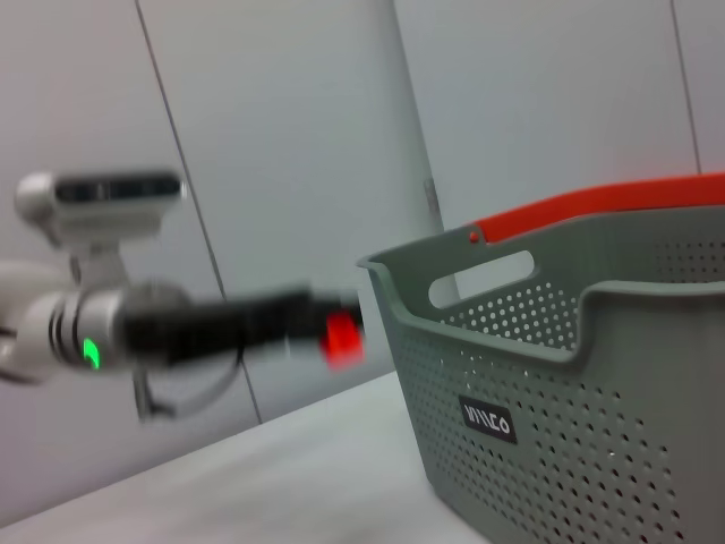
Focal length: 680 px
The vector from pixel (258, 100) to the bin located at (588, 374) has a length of 0.629 m.
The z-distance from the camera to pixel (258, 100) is 0.838 m.
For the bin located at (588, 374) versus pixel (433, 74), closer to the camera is the bin located at (588, 374).
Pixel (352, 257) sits 0.909 m from the camera.
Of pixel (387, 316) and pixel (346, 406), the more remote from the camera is pixel (346, 406).
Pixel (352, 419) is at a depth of 0.757 m.
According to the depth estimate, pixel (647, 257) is 0.595 m from the camera.
